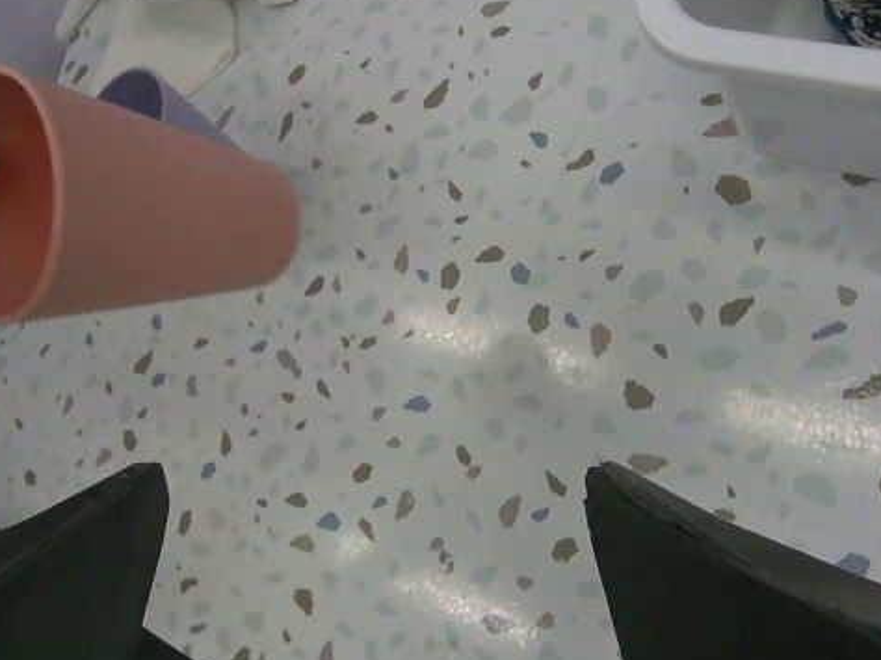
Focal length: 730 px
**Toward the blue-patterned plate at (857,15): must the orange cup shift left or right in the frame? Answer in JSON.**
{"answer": "right"}

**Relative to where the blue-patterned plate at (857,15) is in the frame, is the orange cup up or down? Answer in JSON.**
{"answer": "down"}

